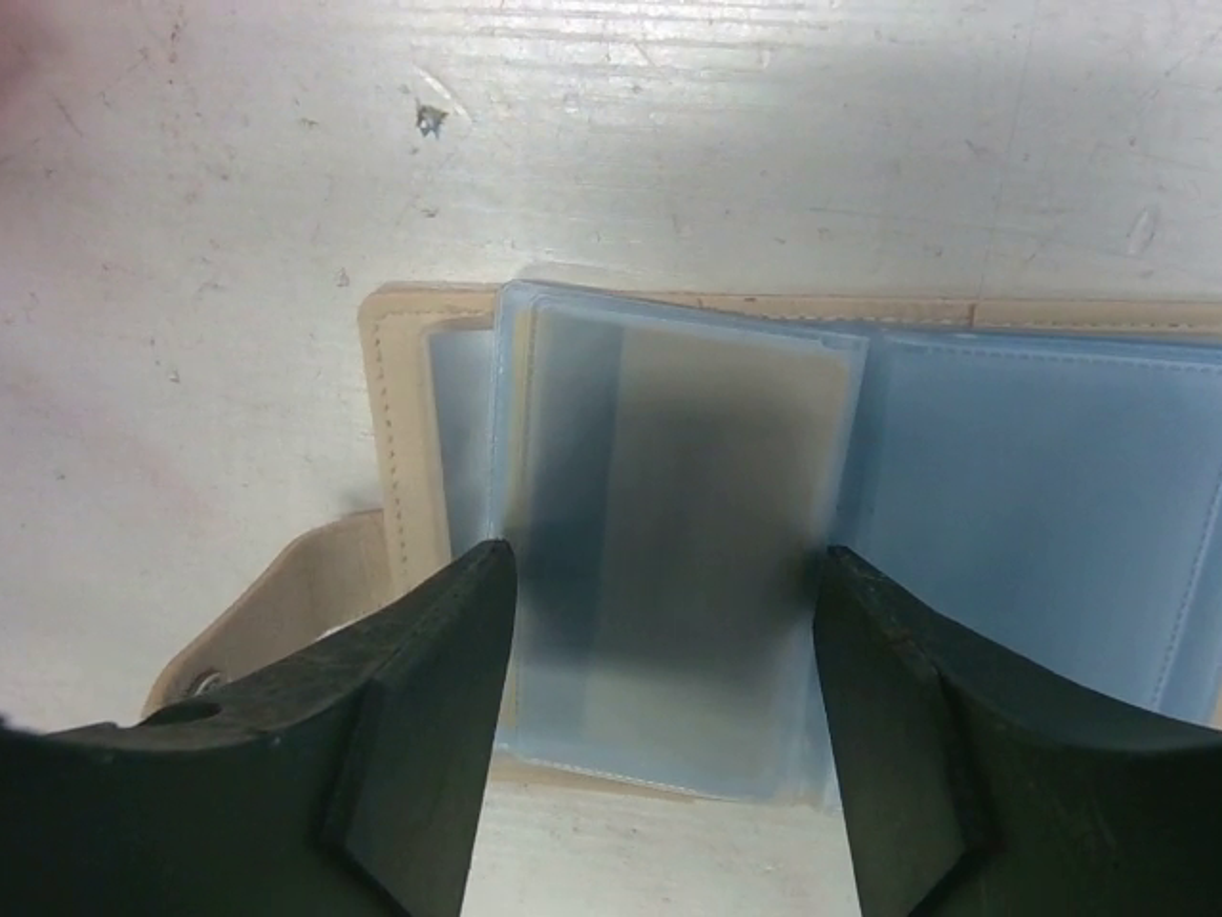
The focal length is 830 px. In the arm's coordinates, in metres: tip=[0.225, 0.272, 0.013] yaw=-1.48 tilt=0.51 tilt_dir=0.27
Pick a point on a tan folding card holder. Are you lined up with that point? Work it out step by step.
Tan folding card holder: pixel (359, 558)
Going straight down, the gripper lands at: (660, 558)
Error right in the image ~ -0.058 m
Error up in the image ~ -0.004 m
Image right, in the arm's axes = (cos(yaw), sin(yaw)) = (cos(-1.48), sin(-1.48)) = (0.091, -0.996)
Image up, in the arm's axes = (-sin(yaw), cos(yaw)) = (0.996, 0.091)
Move = error right * image right + error up * image up = -0.058 * (0.091, -0.996) + (-0.004) * (0.996, 0.091) = (-0.009, 0.057) m
Goal = tip + move = (0.225, 0.272) + (-0.009, 0.057) = (0.216, 0.329) m
Length of the move = sqrt((-0.009)**2 + 0.057**2) = 0.058 m
Lined up (within 0.02 m)? 0.058 >= 0.02, so no
